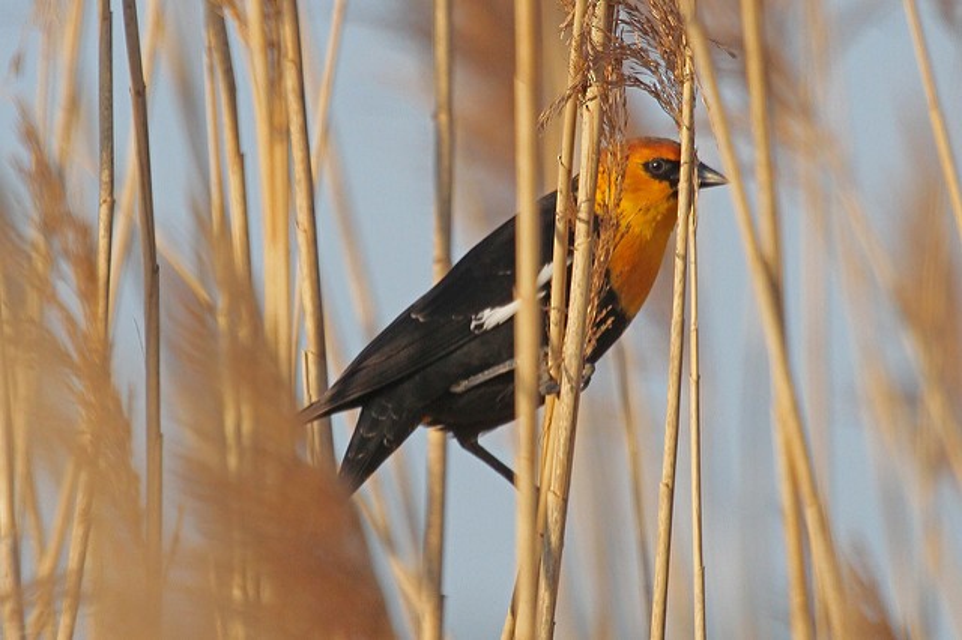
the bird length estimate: 24.0cm
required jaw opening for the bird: 7.9cm
